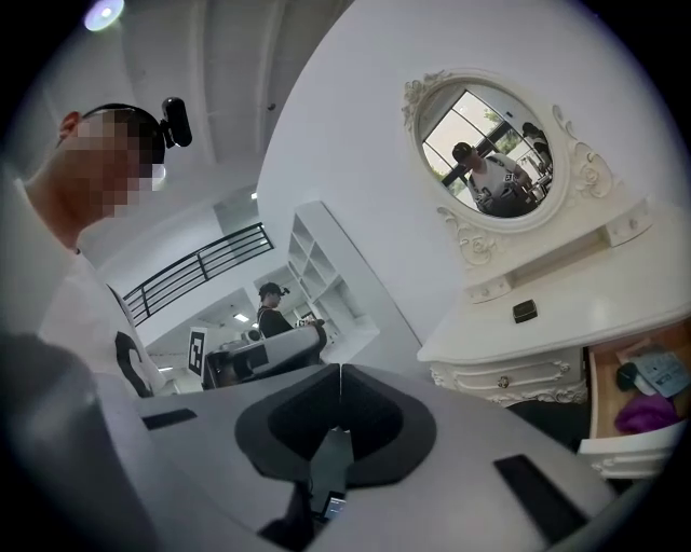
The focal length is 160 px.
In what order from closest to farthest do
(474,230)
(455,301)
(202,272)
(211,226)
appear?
(474,230) → (455,301) → (202,272) → (211,226)

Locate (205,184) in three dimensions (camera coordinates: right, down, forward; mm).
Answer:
(-3352, -2379, 2910)

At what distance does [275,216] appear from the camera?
7.477 feet

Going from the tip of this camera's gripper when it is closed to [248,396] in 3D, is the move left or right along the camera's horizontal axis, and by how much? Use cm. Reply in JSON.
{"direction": "left", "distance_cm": 3.7}

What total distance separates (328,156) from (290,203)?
35.94 inches

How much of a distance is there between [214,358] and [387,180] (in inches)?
36.93

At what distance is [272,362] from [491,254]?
0.776 m

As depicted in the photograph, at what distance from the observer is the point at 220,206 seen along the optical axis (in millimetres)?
3164

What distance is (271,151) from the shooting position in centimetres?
148.2

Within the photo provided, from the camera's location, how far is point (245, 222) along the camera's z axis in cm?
330.3

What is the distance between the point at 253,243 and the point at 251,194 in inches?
60.21

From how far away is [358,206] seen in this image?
39.60 inches

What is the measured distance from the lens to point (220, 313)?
275.8 centimetres

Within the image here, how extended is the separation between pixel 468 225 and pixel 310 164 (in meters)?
1.216

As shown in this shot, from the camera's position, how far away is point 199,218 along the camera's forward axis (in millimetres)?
2911

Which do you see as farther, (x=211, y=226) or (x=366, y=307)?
(x=211, y=226)

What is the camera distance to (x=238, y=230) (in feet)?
10.493

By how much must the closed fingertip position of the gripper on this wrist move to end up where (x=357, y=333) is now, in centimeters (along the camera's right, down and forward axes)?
(13.5, 40.0, 128.9)

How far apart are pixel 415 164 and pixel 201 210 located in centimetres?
454.2

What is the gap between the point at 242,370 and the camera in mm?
128

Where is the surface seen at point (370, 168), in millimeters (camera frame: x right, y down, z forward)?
(150, -623, 781)

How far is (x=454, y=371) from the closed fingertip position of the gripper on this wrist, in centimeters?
50.9

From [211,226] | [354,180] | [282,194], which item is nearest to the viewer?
[354,180]

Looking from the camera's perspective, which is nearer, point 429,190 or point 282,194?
point 429,190

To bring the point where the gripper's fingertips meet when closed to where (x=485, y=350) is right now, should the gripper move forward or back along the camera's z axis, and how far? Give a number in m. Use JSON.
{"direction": "forward", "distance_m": 0.220}

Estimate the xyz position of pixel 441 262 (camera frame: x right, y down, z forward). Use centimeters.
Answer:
(49.3, -10.0, 74.9)

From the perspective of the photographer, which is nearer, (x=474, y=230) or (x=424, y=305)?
(x=474, y=230)
